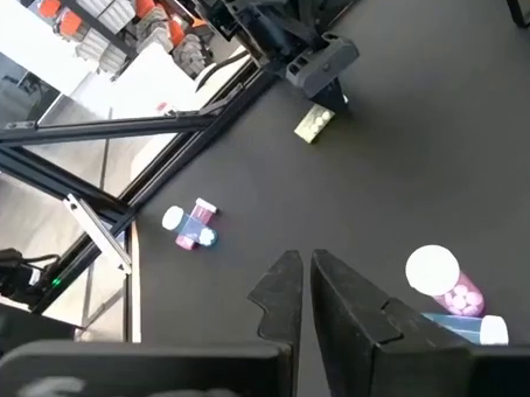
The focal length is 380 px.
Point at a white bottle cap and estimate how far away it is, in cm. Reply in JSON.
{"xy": [432, 266], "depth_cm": 19.9}
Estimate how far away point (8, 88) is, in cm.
455.0
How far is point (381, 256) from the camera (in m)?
0.291
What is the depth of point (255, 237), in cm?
40.1
